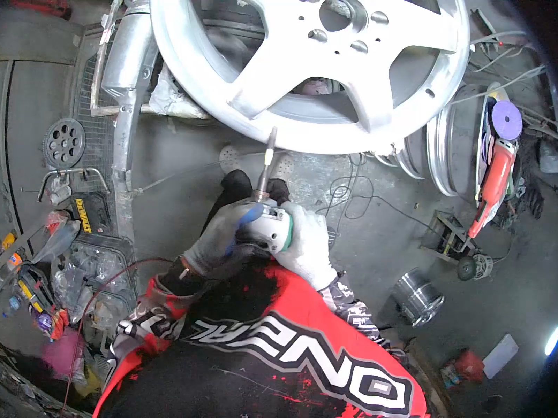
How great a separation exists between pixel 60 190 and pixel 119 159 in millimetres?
1143

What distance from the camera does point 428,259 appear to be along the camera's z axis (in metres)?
1.600

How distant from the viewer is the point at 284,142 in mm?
401

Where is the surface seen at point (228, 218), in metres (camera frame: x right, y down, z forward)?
(-0.073, 0.014, 0.306)

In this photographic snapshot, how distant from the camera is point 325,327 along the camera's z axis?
24.1 centimetres

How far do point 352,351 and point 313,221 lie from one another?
0.779 feet

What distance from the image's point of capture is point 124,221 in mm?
1124

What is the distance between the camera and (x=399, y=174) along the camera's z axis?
135.6 cm

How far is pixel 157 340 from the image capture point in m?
0.262

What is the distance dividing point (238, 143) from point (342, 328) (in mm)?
979

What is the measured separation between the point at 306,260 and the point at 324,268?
43 mm

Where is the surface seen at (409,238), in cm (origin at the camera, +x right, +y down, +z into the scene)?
(108.3, 23.2, 151.8)

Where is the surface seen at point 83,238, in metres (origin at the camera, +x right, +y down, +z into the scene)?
(-1.329, 0.197, 0.994)

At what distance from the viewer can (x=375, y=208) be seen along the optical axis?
132.6 centimetres

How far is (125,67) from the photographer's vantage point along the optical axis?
245 mm

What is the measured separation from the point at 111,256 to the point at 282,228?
1237 mm

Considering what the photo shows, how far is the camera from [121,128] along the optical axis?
313 mm
